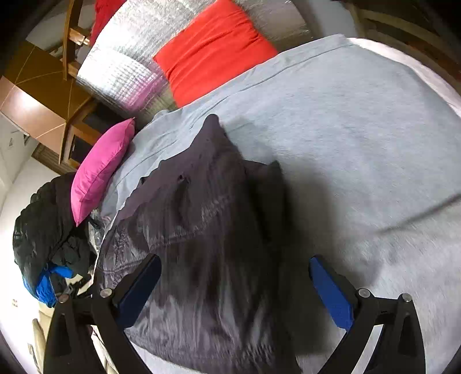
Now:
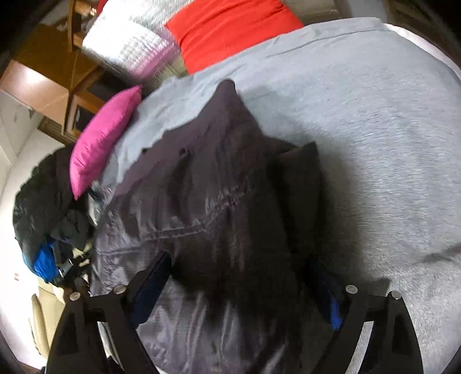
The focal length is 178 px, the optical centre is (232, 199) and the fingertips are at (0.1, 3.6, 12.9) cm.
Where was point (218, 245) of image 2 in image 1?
[212, 243]
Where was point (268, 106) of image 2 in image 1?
[246, 134]
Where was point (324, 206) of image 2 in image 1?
[291, 206]
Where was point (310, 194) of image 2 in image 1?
[278, 199]
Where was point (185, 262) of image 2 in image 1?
[187, 260]
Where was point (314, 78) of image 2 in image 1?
[283, 105]
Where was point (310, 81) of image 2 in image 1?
[280, 109]
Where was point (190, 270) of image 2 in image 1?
[192, 266]
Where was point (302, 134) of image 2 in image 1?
[272, 155]
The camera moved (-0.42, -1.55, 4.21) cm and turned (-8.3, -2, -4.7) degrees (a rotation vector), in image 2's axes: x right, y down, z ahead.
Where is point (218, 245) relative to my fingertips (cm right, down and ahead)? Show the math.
Same point in image 1: (212, 243)
Lens distortion: small
Corrected for the turn = (212, 243) rotated by (8.3, 2, 4.7) degrees = (216, 215)
Parallax in y = 215 − 245 = -30 px
Pixels from centre = 215 − 199 = 16 px
Depth = (focal length × move down − pixels from centre × move ahead) ÷ parallax = (178 × (-1.55) − 16 × 4.21) ÷ (-30) = (-275.9 − 67.36) ÷ (-30) = -343.26 ÷ (-30) = 11.4 cm
Right of the camera = (x − centre x) × depth ÷ focal length = (218 − 232) × 11.4 ÷ 178 = -0.9 cm
Down from the camera = (y − centre y) × depth ÷ focal length = (245 − 199) × 11.4 ÷ 178 = 2.9 cm
Offset = (right, down, depth) − fingertips = (-0.9, 2.9, 11.4) − (0.1, 3.6, 12.9) = (-1.0, -0.7, -1.5) cm
Between the fingers? yes
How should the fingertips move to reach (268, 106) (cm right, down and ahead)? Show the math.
Same point in image 1: (246, 134)
Lens distortion: too large to triangulate
Depth by eye ≈ 18.0 cm
Right of the camera ≈ 4.2 cm
Down from the camera ≈ -10.7 cm
Offset = (right, down, depth) − fingertips = (4.2, -10.7, 18.0) − (0.1, 3.6, 12.9) = (4.1, -14.3, 5.1) cm
Between the fingers? no
